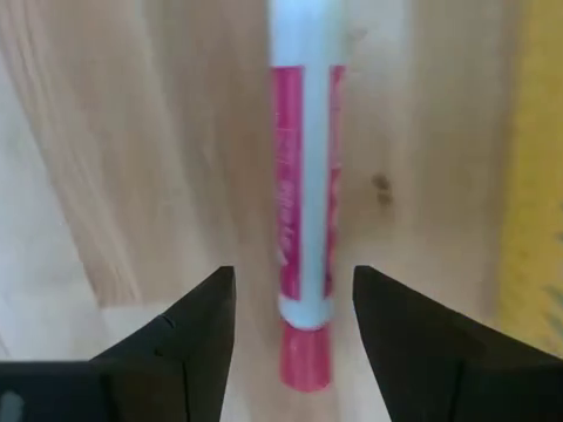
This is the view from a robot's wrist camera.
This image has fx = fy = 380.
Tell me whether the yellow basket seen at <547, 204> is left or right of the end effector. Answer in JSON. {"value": "right"}
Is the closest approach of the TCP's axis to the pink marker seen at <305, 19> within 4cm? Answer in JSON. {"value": false}
